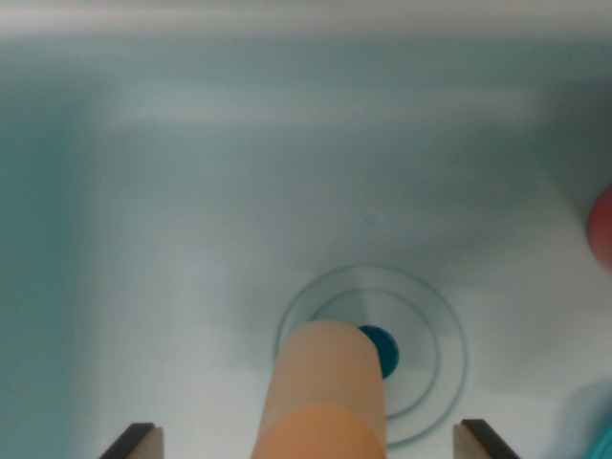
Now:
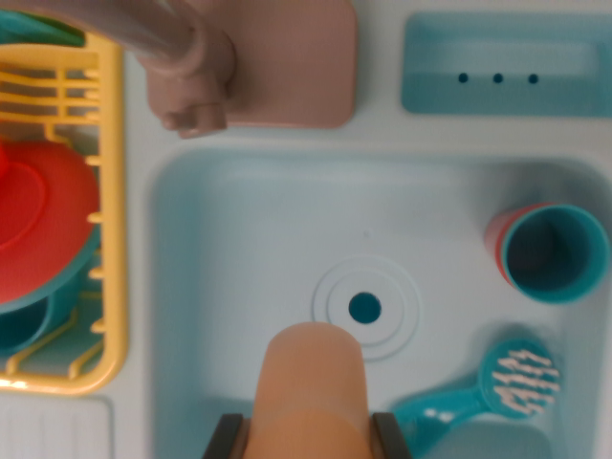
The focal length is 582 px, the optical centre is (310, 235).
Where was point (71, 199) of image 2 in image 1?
out of view
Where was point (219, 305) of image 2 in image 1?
[118, 349]
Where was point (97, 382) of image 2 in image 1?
out of view
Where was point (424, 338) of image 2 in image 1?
[475, 408]
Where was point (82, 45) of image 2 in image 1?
out of view
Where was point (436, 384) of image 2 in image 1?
out of view
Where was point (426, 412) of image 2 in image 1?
out of view
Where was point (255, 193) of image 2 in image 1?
[176, 153]
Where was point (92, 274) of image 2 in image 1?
out of view
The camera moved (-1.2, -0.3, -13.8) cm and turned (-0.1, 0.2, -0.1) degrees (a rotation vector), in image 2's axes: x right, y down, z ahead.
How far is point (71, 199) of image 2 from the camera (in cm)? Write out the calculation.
Same point in image 1: out of view, so can't triangulate
Estimated depth ≈ 28.4 cm
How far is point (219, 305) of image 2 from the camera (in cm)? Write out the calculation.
Same point in image 1: (118, 349)
Lens distortion: small
Without the rotation = (118, 349) rotated by (0.1, -0.2, 0.1) degrees = (116, 348)
Parallax in x = 116 − 219 = -103 px
Pixels from centre = 116 − 310 = -194 px
Depth = (focal length × move right − pixels from centre × move ahead) ÷ parallax = (582 × (-1.2) − (-194) × (-13.8)) ÷ (-103) = (-698.4 − 2677.2) ÷ (-103) = -3375.6 ÷ (-103) = 32.8 cm
